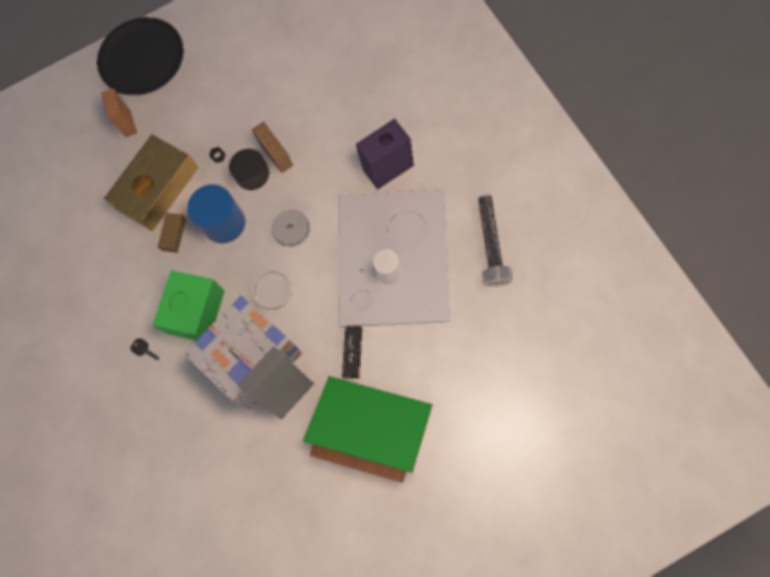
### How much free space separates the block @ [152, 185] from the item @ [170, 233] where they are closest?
Approximately 0.01 m.

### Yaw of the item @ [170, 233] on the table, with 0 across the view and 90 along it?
Approximately 80 deg.

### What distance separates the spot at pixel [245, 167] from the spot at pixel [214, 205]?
Approximately 0.08 m.

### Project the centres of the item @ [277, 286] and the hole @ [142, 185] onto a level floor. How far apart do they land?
Approximately 0.22 m.

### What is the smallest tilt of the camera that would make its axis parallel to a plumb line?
Approximately 18 deg.

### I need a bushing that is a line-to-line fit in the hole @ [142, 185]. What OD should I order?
Approximately 0.03 m.

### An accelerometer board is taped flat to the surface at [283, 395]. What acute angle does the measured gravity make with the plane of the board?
Approximately 15 deg.

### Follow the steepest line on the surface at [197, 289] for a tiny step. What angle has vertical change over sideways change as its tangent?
Approximately 1 deg.

